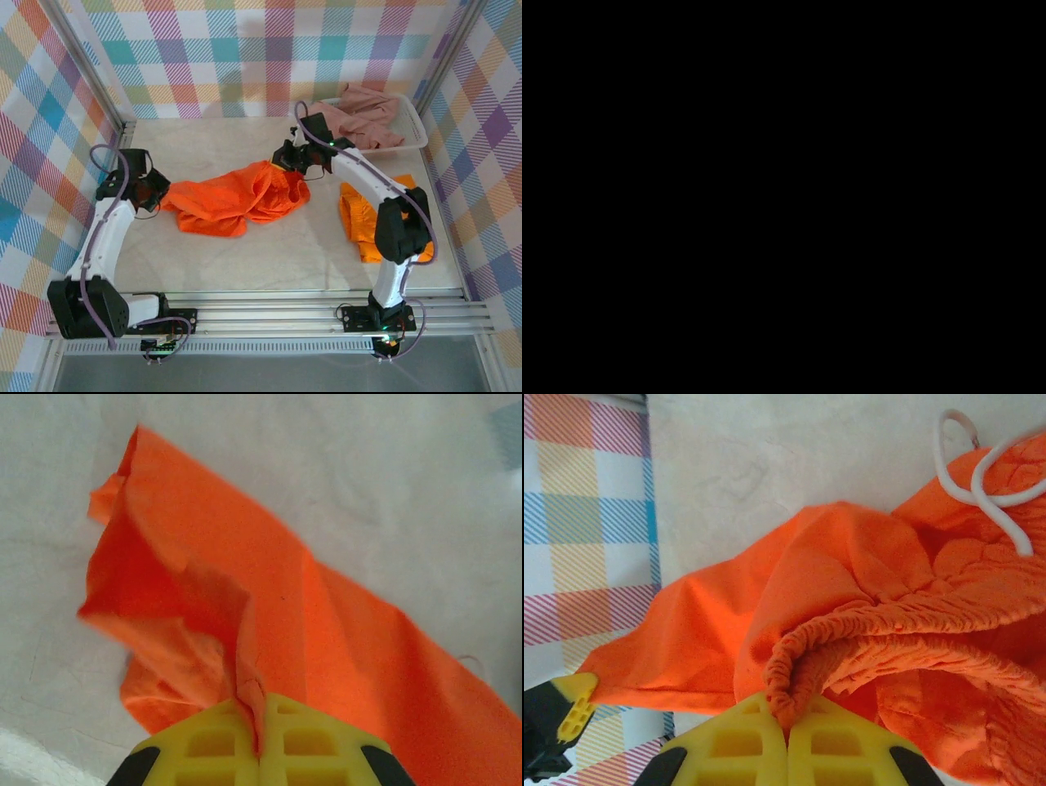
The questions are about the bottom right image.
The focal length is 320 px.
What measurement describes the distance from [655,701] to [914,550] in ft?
0.926

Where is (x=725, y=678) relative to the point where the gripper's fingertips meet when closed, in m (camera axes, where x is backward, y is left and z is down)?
(-0.245, 0.061, 0.057)

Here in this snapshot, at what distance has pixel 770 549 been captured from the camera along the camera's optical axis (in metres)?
0.338

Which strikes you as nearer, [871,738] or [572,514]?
[871,738]

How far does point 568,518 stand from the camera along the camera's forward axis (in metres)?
0.576

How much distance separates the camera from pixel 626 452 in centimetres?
63.6

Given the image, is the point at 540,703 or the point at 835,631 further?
the point at 540,703

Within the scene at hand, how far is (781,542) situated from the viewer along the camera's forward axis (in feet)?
1.071

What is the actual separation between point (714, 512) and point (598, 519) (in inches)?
12.20

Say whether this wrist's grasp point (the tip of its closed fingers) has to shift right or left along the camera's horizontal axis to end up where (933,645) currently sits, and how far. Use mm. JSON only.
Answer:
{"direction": "right", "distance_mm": 53}

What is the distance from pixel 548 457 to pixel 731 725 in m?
0.674

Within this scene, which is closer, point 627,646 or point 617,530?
point 627,646

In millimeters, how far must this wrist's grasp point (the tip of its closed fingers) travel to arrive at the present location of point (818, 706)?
16

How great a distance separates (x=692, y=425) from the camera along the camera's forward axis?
1.502 feet

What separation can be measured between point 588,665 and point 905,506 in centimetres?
35.2

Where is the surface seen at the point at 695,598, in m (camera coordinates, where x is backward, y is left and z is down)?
(-0.360, 0.097, 0.008)

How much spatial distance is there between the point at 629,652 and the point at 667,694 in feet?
0.232

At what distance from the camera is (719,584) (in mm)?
357

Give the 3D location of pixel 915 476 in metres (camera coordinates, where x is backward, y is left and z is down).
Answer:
(-0.231, -0.097, -0.083)

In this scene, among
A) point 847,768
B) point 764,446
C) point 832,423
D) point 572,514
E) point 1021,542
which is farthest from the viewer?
point 572,514

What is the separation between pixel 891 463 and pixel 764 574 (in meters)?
0.159

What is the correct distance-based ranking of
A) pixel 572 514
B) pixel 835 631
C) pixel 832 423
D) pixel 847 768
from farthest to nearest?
pixel 572 514, pixel 832 423, pixel 835 631, pixel 847 768

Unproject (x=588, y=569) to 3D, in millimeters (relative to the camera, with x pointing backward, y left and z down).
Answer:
(-602, 366, -41)

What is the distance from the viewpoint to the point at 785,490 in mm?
332

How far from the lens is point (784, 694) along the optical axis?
7.8 cm

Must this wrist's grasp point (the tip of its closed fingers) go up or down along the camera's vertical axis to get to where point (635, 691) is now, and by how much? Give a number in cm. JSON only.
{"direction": "down", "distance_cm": 6.7}

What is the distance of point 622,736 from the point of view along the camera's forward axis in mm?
666
